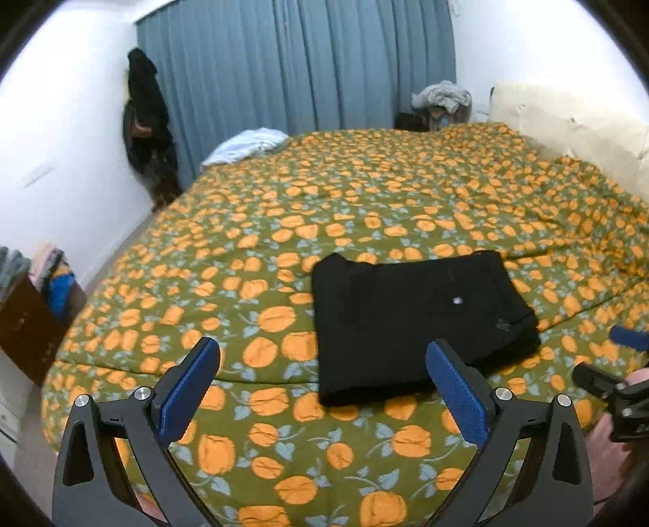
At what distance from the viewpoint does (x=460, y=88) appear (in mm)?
1614

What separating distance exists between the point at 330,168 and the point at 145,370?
0.86 metres

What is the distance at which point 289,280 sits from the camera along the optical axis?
0.43m

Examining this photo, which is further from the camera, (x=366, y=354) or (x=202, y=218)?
(x=202, y=218)

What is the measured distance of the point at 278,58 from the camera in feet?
5.52

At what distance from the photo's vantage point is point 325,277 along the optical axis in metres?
0.39

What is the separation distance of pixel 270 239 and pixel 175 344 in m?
0.29

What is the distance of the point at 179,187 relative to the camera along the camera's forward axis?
233.1cm

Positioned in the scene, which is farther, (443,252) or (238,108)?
(238,108)

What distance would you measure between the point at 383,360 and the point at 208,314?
0.909 ft

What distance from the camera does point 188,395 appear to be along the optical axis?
0.07m

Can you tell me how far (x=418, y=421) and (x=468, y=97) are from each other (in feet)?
8.46

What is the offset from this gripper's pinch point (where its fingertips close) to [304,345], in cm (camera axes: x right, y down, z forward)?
(-2.3, 6.6, 18.6)

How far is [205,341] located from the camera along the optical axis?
100 mm

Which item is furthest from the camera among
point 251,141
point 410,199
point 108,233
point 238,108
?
point 238,108

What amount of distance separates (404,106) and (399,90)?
0.18m

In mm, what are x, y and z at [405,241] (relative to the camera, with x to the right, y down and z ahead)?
(169, -56, 487)

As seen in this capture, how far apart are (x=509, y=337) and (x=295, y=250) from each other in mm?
400

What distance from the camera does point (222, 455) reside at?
7.69 inches

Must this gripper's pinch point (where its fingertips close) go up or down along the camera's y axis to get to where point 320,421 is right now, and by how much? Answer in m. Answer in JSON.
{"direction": "down", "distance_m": 0.125}

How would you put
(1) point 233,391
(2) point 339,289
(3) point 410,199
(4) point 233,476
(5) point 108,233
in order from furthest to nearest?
(5) point 108,233, (3) point 410,199, (2) point 339,289, (1) point 233,391, (4) point 233,476

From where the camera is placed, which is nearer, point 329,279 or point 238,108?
point 329,279

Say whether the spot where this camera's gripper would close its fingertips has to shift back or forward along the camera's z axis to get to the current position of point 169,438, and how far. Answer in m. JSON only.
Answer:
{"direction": "back", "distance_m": 0.075}

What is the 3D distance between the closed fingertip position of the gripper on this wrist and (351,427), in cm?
15.8

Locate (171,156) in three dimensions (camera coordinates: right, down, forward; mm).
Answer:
(-1469, -1095, 1954)

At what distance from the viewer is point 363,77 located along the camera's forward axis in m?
1.77

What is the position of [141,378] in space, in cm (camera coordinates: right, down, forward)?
(-26.6, 16.2, 27.4)
